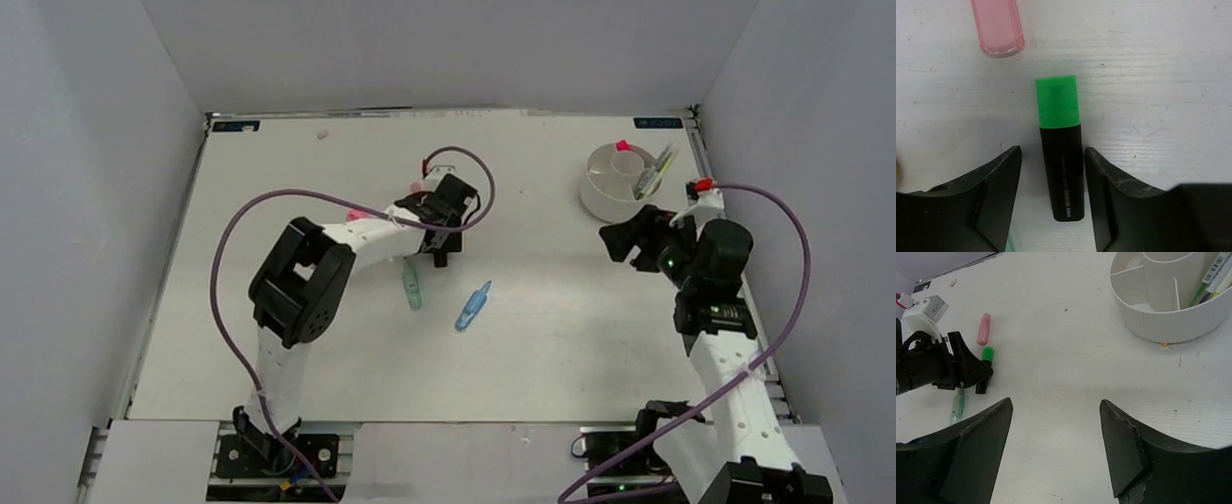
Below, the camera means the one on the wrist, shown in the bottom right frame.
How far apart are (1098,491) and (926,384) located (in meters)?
0.316

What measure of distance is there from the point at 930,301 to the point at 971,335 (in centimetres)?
20.8

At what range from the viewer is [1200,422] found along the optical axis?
0.252m

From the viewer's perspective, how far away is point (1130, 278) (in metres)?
0.267

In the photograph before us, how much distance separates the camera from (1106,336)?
13.81 inches

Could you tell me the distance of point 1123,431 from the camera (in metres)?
0.093

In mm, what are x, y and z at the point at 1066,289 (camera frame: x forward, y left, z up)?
(428, -6, 182)

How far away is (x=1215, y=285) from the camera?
0.227 metres

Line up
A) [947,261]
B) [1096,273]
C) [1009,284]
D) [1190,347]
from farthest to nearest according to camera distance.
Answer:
[947,261]
[1009,284]
[1096,273]
[1190,347]

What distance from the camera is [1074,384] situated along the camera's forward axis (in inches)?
13.73

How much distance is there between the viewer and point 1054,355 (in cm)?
38.7

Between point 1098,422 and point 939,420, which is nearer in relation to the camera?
point 1098,422

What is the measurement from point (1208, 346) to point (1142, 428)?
0.251 meters

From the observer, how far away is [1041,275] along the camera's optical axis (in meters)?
0.479

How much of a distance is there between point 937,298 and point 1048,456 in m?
0.309

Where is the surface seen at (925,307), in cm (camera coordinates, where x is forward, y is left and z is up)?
(31.7, 21.2, 10.9)

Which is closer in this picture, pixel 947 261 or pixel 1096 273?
pixel 1096 273

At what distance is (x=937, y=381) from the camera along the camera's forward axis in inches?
14.58

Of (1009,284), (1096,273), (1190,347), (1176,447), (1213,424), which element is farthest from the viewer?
(1009,284)

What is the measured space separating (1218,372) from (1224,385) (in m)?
0.018

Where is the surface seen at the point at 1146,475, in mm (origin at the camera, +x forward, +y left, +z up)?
(69, -28, -33)

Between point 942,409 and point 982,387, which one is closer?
point 982,387

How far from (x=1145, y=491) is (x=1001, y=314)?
0.500m
